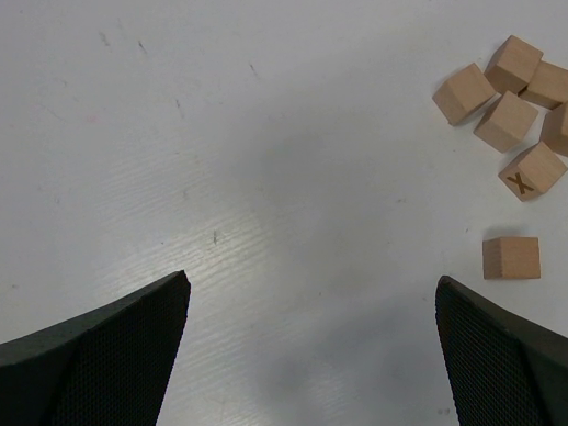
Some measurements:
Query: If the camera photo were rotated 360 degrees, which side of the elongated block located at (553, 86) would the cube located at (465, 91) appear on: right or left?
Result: left
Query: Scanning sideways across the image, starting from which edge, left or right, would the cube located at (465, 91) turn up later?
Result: left
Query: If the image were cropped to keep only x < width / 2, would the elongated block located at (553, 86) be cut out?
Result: yes
